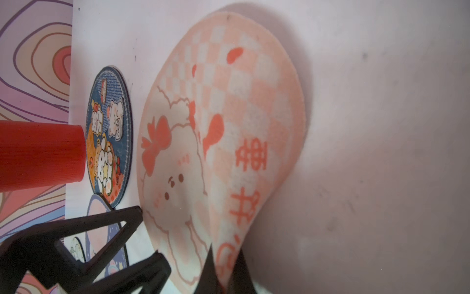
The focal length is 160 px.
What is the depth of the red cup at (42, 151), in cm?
26.2
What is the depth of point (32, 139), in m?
0.263
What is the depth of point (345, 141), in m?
0.063
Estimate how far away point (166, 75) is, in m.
0.134
